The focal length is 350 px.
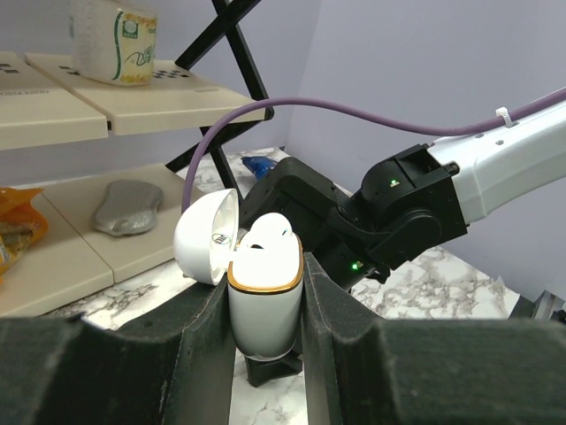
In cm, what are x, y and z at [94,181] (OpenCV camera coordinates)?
(-34.0, -6.2, 61.2)

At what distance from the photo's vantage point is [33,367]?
1.23 inches

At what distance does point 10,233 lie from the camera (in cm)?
41.1

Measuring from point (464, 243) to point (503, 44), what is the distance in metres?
0.40

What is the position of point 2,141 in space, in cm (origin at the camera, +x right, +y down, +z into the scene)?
(-23.4, -6.2, 28.2)

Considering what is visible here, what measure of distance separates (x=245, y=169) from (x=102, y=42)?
46.1 cm

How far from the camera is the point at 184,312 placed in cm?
8.3

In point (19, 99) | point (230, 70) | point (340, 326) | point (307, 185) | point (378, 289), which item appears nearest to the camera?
point (340, 326)

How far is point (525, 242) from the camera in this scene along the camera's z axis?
68.9cm

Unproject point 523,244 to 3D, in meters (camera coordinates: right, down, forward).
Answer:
(0.480, 0.057, 0.693)

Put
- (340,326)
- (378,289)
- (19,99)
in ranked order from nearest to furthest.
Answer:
(340,326) < (19,99) < (378,289)

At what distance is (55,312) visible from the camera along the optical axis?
1.334ft

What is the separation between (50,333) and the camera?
0.03 m

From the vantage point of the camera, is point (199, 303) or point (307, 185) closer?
point (199, 303)

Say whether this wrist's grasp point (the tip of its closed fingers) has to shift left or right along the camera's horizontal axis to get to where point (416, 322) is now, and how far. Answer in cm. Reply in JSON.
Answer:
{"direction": "right", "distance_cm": 1.9}

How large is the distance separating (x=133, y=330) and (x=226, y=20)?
55.5 centimetres

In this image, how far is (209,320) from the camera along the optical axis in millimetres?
80

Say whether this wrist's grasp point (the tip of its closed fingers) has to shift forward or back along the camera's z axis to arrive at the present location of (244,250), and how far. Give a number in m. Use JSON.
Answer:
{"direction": "back", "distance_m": 0.039}

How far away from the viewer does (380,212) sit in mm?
260

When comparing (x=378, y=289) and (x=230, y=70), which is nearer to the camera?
(x=378, y=289)

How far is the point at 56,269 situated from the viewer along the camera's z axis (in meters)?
0.43

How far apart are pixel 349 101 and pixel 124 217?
2.028 feet

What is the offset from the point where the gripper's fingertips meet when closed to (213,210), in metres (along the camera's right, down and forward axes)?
(-0.015, -0.021, -0.048)

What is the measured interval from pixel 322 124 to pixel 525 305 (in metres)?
0.63

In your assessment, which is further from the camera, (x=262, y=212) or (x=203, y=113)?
(x=203, y=113)

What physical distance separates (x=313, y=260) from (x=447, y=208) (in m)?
0.16

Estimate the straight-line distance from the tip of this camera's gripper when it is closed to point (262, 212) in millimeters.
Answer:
113
